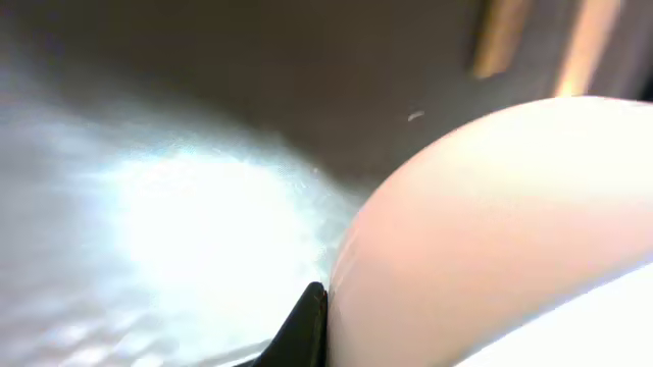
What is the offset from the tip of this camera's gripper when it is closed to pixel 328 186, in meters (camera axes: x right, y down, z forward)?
(0.001, -0.033, 0.044)

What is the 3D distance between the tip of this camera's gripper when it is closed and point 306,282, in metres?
0.073

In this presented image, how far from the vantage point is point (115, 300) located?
0.133 meters

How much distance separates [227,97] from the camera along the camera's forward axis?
0.108 m

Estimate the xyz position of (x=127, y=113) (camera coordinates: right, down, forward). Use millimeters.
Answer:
(-61, -21, 100)

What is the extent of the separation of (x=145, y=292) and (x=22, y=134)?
7.3 centimetres

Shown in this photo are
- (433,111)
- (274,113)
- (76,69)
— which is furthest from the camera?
(433,111)

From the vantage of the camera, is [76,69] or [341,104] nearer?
[76,69]

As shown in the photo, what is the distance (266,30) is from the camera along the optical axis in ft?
0.333

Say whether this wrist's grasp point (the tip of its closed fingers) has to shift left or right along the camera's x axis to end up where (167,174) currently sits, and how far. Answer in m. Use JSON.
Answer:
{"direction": "left", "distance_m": 0.054}

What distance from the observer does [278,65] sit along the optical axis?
0.108 meters

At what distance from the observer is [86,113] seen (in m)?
0.096

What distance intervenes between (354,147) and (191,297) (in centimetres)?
9.7

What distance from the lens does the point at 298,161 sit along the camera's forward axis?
12.9 cm

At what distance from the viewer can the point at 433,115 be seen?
13.9cm

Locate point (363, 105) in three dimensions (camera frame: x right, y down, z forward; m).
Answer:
(0.013, -0.030, 0.126)

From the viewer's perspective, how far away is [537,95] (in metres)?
0.152

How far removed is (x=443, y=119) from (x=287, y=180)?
7.1cm

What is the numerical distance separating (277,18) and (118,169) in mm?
70

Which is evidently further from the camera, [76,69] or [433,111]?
[433,111]

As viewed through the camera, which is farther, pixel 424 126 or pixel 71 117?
pixel 424 126

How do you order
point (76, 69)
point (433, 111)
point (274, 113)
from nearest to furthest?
point (76, 69), point (274, 113), point (433, 111)

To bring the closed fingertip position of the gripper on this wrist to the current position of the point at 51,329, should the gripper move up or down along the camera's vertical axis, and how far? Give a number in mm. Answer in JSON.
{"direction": "down", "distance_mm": 24}

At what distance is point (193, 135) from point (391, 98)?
0.241ft

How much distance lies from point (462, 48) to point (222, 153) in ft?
0.325

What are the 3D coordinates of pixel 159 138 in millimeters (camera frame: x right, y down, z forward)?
(-55, -15, 107)

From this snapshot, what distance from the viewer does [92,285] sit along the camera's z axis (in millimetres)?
126
